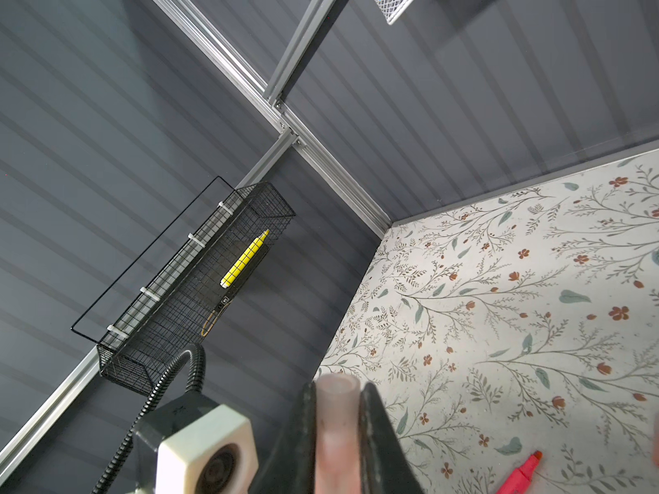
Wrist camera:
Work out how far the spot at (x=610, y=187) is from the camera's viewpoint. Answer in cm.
36.8
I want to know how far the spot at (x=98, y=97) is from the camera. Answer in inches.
21.7
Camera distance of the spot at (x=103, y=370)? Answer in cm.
37.7
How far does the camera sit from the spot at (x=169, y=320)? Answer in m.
0.556
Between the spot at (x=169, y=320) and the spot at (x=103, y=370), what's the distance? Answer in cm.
18.0
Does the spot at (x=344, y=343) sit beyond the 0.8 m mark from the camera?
no
